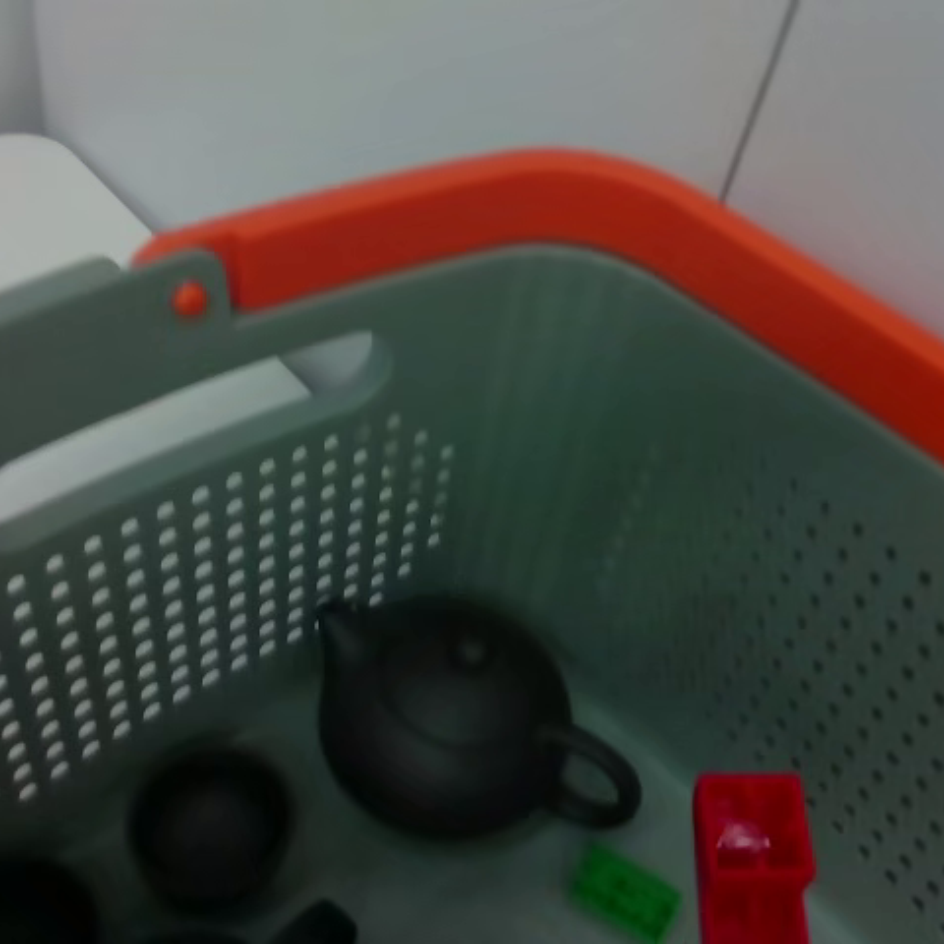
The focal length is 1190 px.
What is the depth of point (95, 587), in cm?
30.6
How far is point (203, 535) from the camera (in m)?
0.322
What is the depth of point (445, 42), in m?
0.382
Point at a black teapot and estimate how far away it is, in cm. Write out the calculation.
Pixel: (447, 728)
Opposite edges: (319, 725), (570, 708)
Size in pixels = sqrt((570 - 319)^2 + (725 - 708)^2) = 252 px
Real size: about 8.1 cm
Distance = focal length * real size / size in pixels = 1190 * 8.1 / 252 = 38.2 cm
